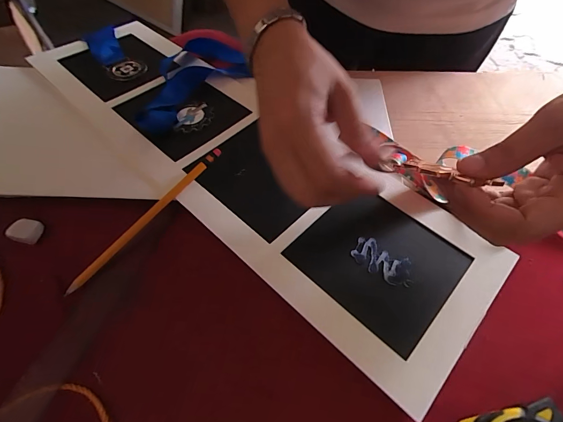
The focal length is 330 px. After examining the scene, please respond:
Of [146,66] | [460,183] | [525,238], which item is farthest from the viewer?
[146,66]

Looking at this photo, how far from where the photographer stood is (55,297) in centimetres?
26.4

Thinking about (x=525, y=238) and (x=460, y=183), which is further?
(x=460, y=183)

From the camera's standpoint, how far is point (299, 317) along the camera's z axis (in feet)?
0.801

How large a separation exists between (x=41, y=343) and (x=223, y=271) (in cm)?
13.5

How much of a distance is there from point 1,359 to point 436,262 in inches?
12.72

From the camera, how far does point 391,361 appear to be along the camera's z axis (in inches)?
8.65

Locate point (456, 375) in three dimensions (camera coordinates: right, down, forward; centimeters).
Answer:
(11.6, 10.8, 21.2)

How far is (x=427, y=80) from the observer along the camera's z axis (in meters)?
0.399

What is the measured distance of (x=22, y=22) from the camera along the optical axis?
1.397 m

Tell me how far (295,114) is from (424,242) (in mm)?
154

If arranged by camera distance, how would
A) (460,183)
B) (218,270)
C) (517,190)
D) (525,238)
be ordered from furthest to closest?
(218,270)
(517,190)
(460,183)
(525,238)

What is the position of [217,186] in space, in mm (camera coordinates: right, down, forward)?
(-60, -24, 317)

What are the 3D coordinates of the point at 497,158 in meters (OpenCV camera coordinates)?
(0.138, -0.034, 0.202)

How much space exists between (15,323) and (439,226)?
336mm

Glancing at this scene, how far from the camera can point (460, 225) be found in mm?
272

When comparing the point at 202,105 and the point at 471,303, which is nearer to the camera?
the point at 471,303

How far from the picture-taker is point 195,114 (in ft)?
1.192

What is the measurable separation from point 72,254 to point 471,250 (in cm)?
33.8

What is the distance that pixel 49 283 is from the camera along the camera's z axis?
10.68 inches

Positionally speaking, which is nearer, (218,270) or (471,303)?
(471,303)

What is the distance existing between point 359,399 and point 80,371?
192mm

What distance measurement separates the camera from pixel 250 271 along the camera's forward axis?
274 mm
